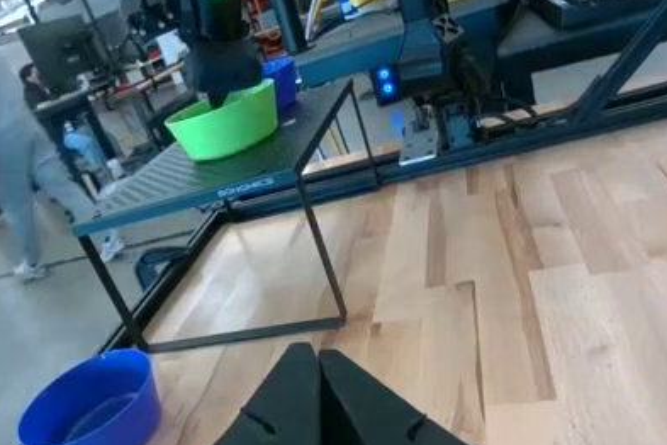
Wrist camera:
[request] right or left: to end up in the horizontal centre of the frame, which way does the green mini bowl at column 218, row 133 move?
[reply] right
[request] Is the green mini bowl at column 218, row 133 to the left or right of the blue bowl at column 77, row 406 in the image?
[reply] right
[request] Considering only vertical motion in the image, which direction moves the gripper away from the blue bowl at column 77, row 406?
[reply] up
